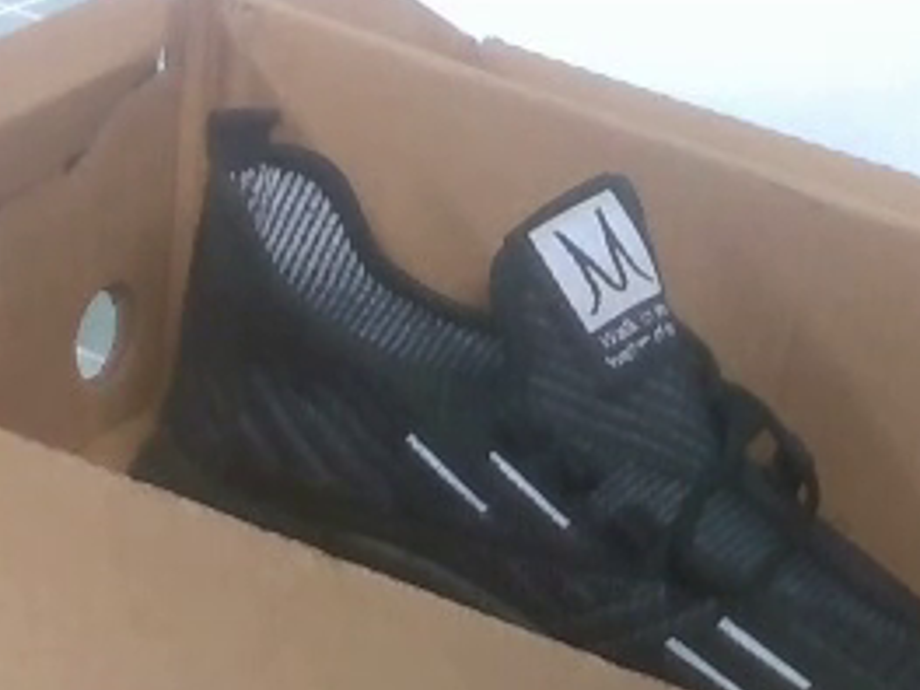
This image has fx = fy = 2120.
If the robot collected items in top-down order as shown in the photo, which of the shoe at (550,464) or the white-logo tongue tag at (589,246) would be collected later?
=> the shoe
If rows were numbered upward starting from the bottom edge, which of the white-logo tongue tag at (589,246) or the shoe at (550,464) would be in a lower-numbered row?
=> the shoe
